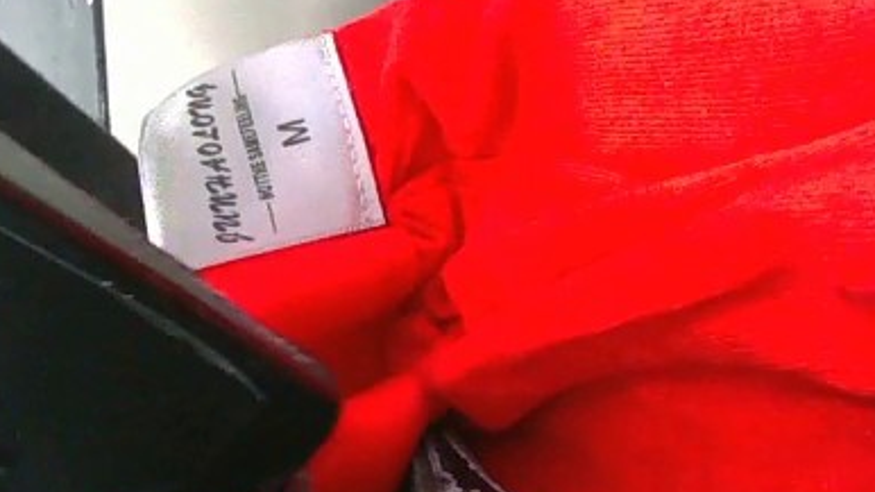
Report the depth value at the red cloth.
0.093 m
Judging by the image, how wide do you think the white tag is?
0.035 m
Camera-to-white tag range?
0.131 m
